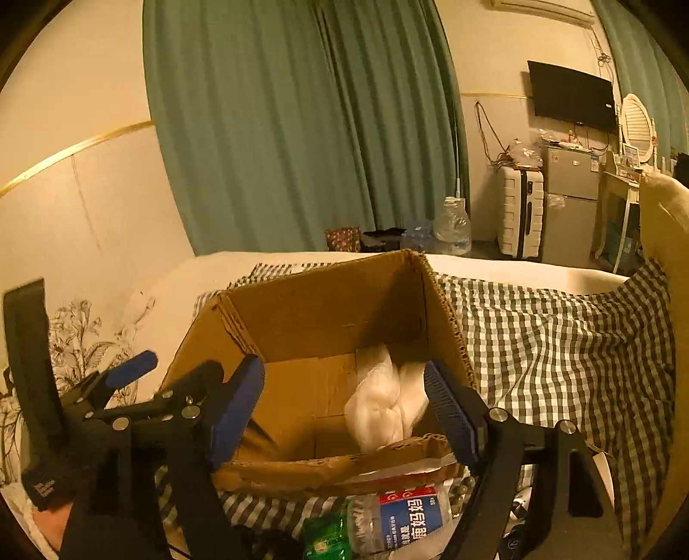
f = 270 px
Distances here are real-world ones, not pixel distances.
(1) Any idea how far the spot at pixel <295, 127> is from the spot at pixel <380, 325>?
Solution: 1.4 m
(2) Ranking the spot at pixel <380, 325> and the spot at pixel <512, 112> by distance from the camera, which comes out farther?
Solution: The spot at pixel <512, 112>
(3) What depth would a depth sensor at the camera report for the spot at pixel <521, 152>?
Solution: 1.2 m
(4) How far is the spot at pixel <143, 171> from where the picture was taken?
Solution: 0.6 m
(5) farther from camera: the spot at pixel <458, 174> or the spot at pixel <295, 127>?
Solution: The spot at pixel <458, 174>
